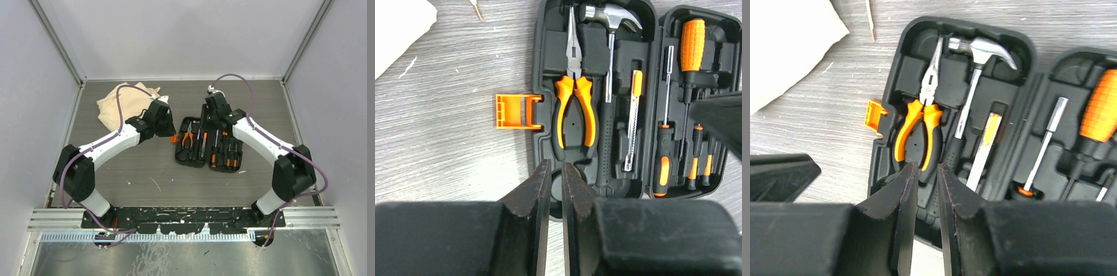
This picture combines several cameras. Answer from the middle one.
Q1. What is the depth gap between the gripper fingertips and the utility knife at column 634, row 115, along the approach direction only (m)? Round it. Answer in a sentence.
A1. In the gripper's forward direction, the gap from the tips to the utility knife at column 634, row 115 measures 0.12 metres.

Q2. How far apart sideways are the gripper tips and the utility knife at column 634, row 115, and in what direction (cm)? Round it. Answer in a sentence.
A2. Measured sideways from the fingers, the position of the utility knife at column 634, row 115 is 9 centimetres right.

